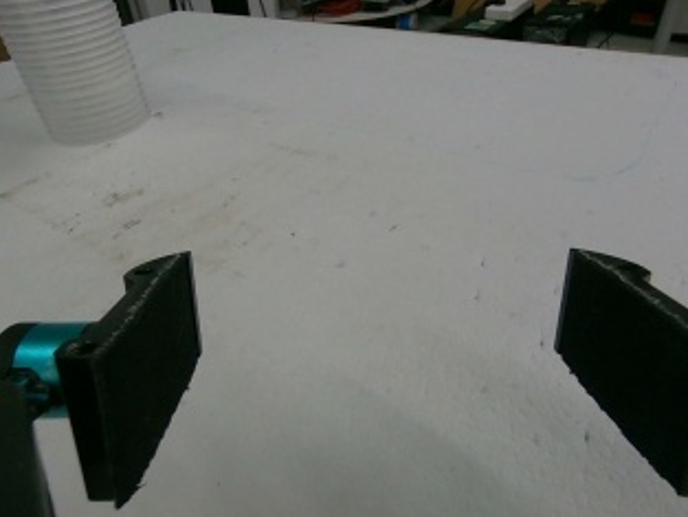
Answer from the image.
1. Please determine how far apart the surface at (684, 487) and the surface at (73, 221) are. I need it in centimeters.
Roughly 25.4 cm
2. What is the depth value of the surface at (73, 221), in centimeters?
Roughly 23.5 cm
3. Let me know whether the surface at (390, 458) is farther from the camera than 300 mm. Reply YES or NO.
NO
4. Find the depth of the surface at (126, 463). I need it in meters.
Roughly 0.070 m
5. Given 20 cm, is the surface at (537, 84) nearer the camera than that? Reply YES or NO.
NO
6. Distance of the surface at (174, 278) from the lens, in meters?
Roughly 0.090 m
